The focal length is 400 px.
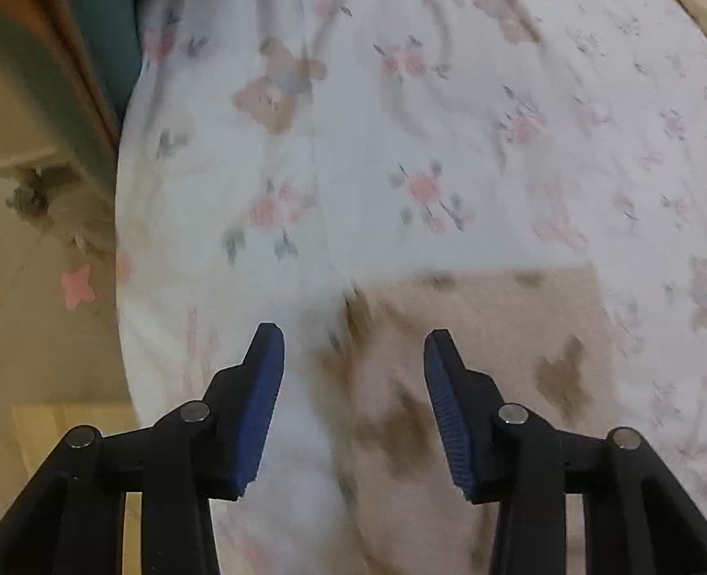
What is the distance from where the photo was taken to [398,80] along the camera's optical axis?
0.779ft

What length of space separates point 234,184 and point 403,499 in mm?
190

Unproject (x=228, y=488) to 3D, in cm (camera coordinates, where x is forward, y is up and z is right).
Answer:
(6.9, -4.1, -2.4)

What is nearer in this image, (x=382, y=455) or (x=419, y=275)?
(x=382, y=455)

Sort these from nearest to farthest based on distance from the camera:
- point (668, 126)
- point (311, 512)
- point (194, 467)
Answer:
point (194, 467), point (311, 512), point (668, 126)

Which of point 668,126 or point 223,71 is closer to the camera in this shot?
point 223,71

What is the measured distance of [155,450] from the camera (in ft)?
0.220

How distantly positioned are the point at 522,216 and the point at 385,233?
98 millimetres

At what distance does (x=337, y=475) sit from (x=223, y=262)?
122 mm

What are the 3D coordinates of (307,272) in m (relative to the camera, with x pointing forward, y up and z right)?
(0.204, 0.007, -0.024)

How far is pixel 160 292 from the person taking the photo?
0.188 meters

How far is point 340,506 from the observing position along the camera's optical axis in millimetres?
181

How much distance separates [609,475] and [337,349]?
14.8 centimetres

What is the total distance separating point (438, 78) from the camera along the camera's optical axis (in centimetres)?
24.5

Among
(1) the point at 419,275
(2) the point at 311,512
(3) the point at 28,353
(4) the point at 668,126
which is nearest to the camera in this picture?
(2) the point at 311,512

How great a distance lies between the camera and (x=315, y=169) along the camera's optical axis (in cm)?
21.4

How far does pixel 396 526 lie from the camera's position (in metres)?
0.184

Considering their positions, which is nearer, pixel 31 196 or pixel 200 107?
pixel 200 107

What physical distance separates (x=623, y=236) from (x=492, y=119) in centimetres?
14.2

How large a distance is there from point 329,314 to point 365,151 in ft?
0.321

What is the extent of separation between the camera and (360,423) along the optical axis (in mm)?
191

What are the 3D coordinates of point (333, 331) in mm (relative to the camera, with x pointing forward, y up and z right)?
(201, -22, -10)

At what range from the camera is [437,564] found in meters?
0.180
